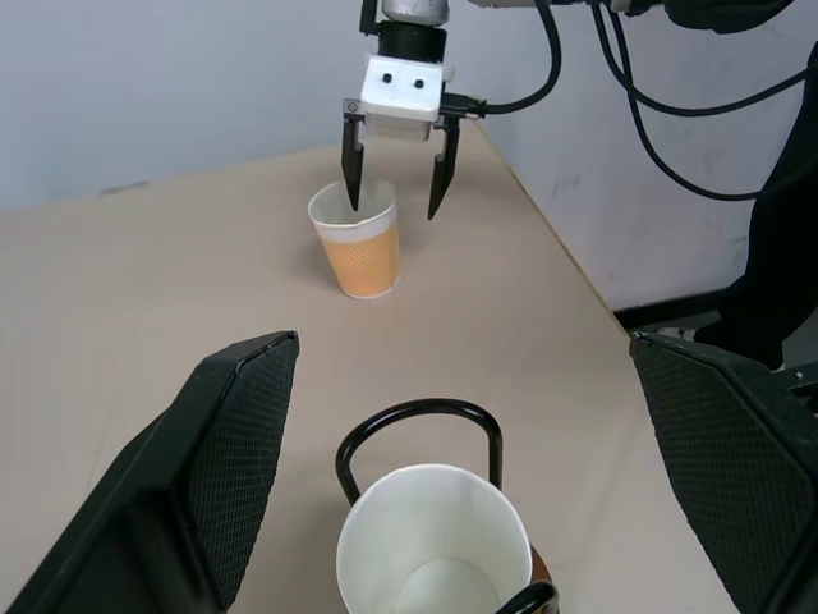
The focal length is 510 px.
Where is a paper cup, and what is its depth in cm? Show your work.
Location: (359, 239)
Edge pixels: (322, 242), (397, 237)
Apparent size = √((397 − 322)² + (242 − 237)²) = 75 px
True size ≈ 6.2 cm
Depth = focal length × true size ÷ apparent size = 510 × 6.2 ÷ 75 = 42.2 cm
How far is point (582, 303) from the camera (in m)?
0.40
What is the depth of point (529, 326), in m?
0.39
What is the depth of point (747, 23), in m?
0.30
